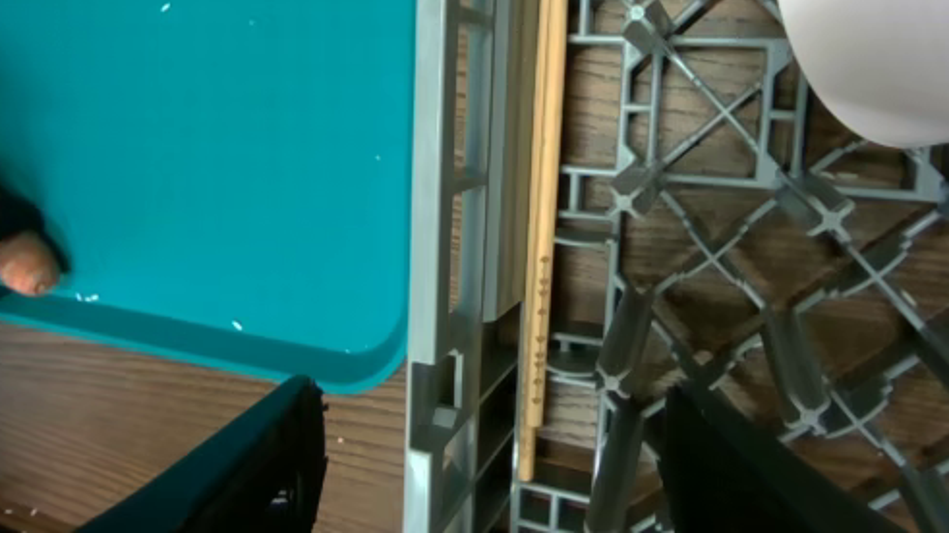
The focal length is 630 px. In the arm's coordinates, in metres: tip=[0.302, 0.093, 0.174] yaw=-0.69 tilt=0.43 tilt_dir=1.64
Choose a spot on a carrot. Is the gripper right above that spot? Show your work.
Carrot: pixel (22, 261)
Where the gripper would land: (619, 223)
Gap right in the image ≈ -0.341 m
Gap up in the image ≈ -0.044 m
Image right, in the arm's axes = (cos(yaw), sin(yaw)) = (cos(-0.69), sin(-0.69)) = (0.771, -0.637)
Image up, in the arm's axes = (-sin(yaw), cos(yaw)) = (0.637, 0.771)
Move = gap right * image right + gap up * image up = -0.341 * (0.771, -0.637) + (-0.044) * (0.637, 0.771) = (-0.291, 0.183) m
Target = tip + move = (0.302, 0.093) + (-0.291, 0.183) = (0.011, 0.276) m
Distance to move = sqrt((-0.291)^2 + 0.183^2) = 0.344 m
Lined up (within 0.02 m)? 0.344 >= 0.02, so no
